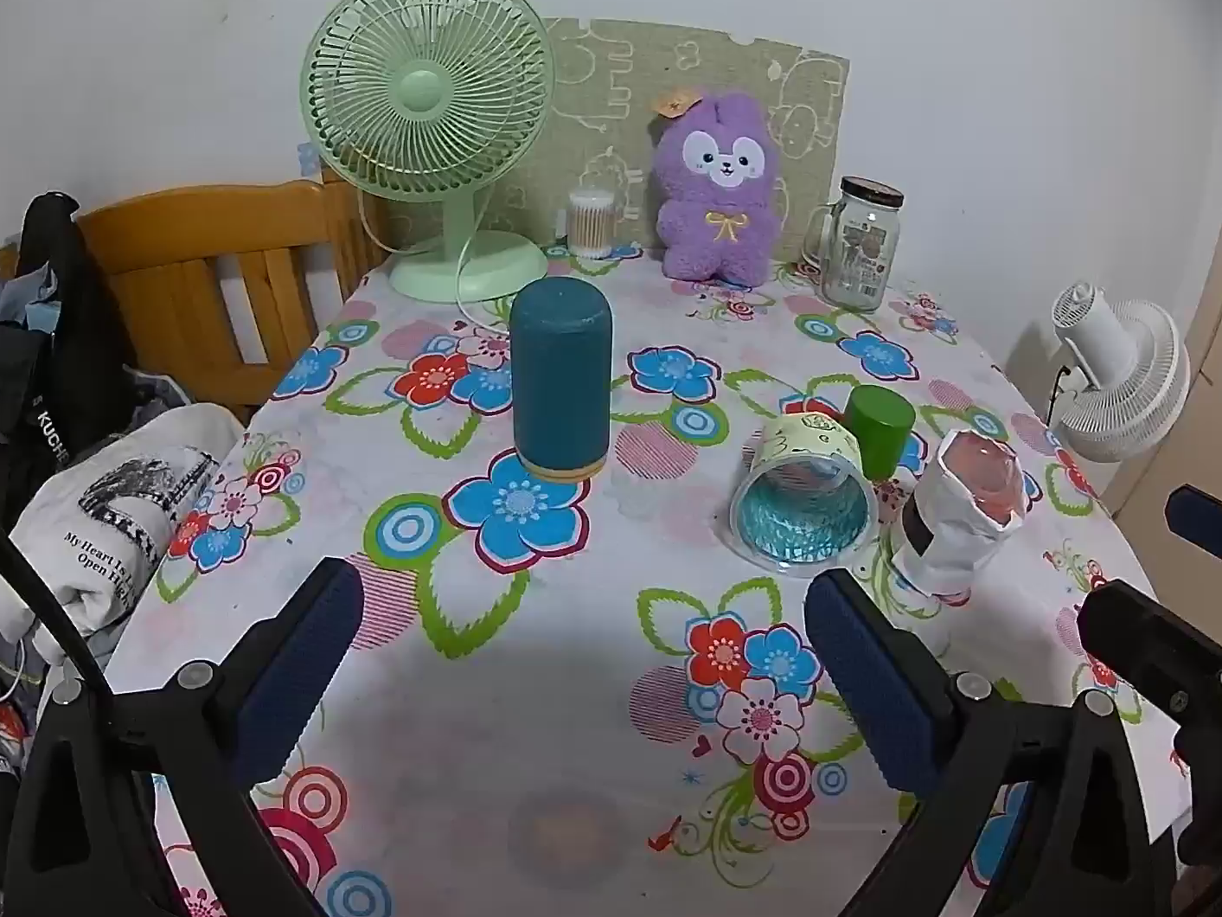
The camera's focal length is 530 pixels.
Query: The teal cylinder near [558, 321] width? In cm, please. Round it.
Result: About 5 cm.
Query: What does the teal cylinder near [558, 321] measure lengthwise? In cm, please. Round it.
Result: About 12 cm.
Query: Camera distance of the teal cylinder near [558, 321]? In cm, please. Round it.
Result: About 26 cm.
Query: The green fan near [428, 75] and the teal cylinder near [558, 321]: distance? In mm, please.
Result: About 250 mm.
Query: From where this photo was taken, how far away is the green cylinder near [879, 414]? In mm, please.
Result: About 304 mm.
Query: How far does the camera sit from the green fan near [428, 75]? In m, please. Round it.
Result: About 0.34 m.
